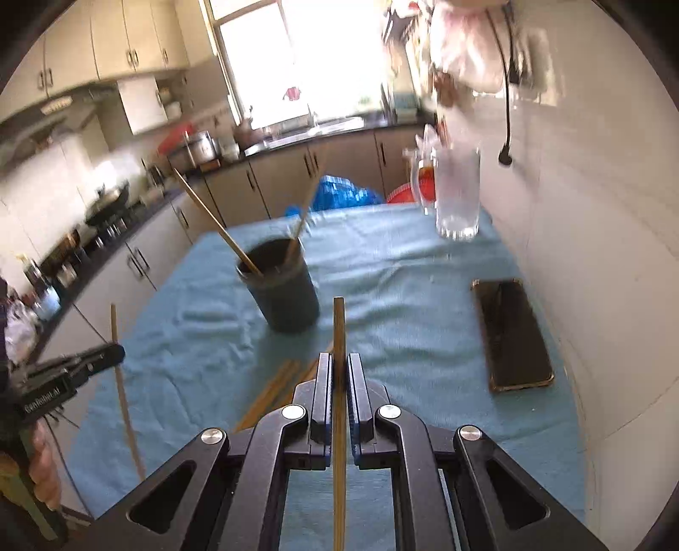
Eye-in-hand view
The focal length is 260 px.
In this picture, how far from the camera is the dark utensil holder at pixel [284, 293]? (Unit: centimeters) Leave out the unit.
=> 29
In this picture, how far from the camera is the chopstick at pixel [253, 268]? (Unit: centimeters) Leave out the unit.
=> 29
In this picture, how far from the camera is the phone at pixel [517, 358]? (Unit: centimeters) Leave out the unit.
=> 22
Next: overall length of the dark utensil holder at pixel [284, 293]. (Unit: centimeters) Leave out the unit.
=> 12
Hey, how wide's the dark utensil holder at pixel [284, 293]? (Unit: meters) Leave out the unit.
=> 0.07
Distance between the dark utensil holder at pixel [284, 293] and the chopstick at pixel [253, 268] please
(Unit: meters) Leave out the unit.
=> 0.05
